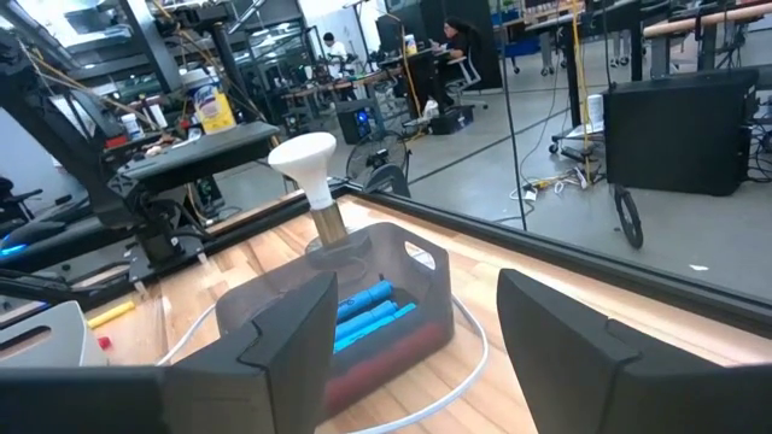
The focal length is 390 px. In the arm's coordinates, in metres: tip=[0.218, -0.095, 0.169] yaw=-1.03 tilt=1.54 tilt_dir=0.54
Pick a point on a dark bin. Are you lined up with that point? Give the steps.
Dark bin: at (375, 306)
Where the gripper would land if lowered straight down: below the picture
Error right in the picture ≈ -0.063 m
Error up in the picture ≈ 0.258 m
Picture right, in the arm's axes = (cos(yaw), sin(yaw)) = (cos(-1.03), sin(-1.03)) = (0.515, -0.857)
Picture up, in the arm's axes = (-sin(yaw), cos(yaw)) = (0.857, 0.515)
Move = error right * picture right + error up * picture up = -0.063 * (0.515, -0.857) + 0.258 * (0.857, 0.515) = (0.189, 0.187) m
Goal = tip + move = (0.218, -0.095) + (0.189, 0.187) = (0.407, 0.092) m
Distance to move = sqrt(0.189^2 + 0.187^2) = 0.266 m
Lined up (within 0.02 m)? 0.266 >= 0.02, so no
